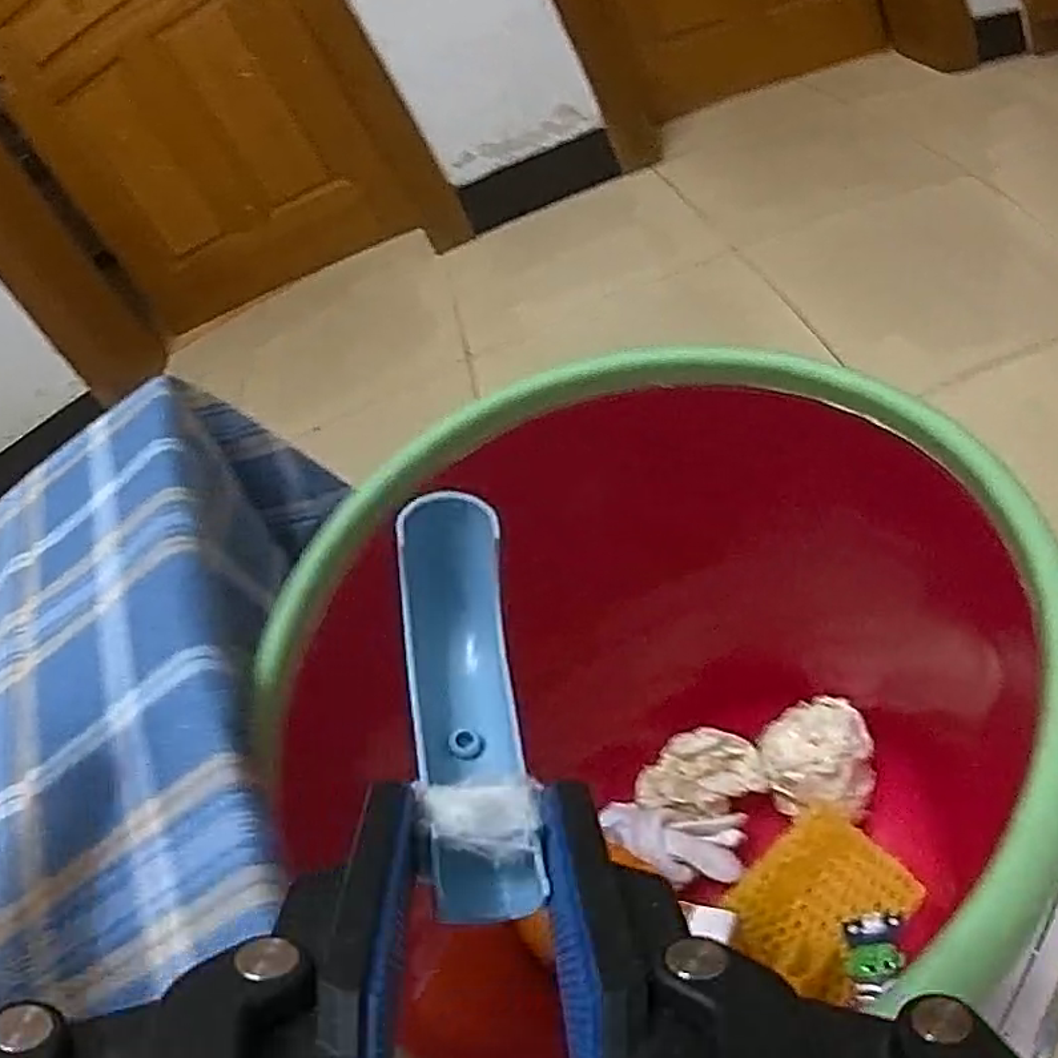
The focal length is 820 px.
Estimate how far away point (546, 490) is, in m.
0.31
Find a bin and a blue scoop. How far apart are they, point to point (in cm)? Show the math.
Bin: pixel (1057, 634), depth ≈ 14.3 cm
Blue scoop: pixel (458, 660), depth ≈ 14.6 cm
Gap across the image ≈ 12.9 cm
Depth gap = 14.6 - 14.3 = 0.3 cm
Straight-line distance = √(gap across the image² + depth gap²) = √(12.9² + 0.3²) = 12.9 cm
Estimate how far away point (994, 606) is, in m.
0.19
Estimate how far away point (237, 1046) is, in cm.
6.3
